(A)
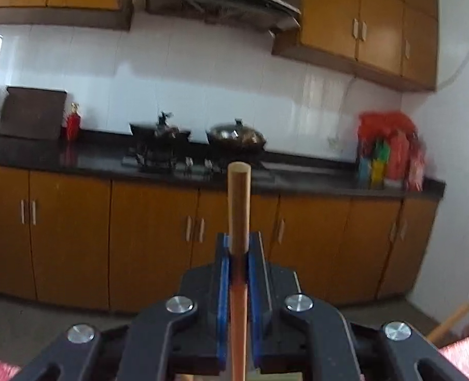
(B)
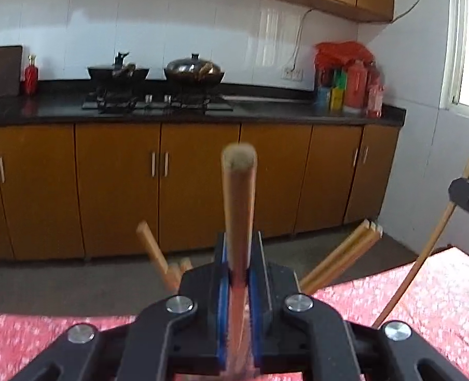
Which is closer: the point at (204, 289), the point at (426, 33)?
point at (204, 289)

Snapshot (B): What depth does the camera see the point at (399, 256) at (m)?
1.83

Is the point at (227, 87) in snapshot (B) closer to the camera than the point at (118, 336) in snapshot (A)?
No

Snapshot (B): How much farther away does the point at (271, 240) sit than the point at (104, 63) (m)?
0.29

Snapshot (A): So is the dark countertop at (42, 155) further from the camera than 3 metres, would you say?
No

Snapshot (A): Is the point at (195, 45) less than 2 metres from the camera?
Yes

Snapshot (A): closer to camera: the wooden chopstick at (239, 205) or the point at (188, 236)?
wooden chopstick at (239, 205)

